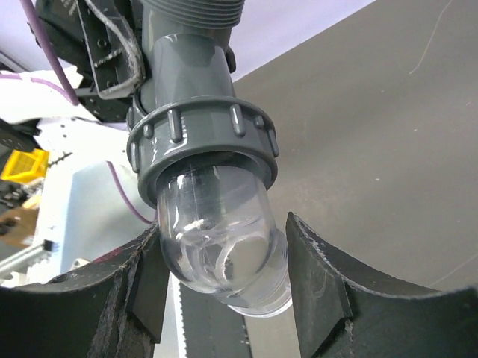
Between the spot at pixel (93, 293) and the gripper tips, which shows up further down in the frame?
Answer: In the frame, the spot at pixel (93, 293) appears further down.
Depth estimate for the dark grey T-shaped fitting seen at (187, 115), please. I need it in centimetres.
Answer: 12.6cm.
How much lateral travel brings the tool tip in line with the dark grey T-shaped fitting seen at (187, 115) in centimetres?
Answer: About 1.9cm left.
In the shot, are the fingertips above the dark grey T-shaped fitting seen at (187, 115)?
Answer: No.
